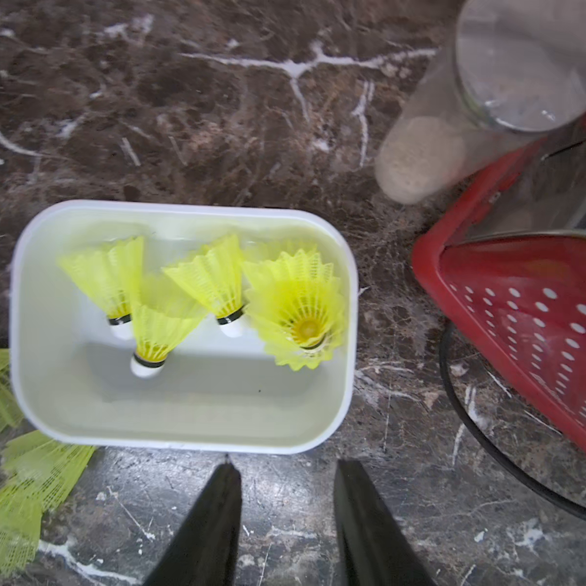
Does the white storage box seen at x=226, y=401 lie closer than 10 inches to the tips of the claw?
Answer:
Yes.
whats the distance to the shuttlecock seen at x=206, y=275 from the gripper fingers
I need it in inches.
Answer:
6.8 inches.
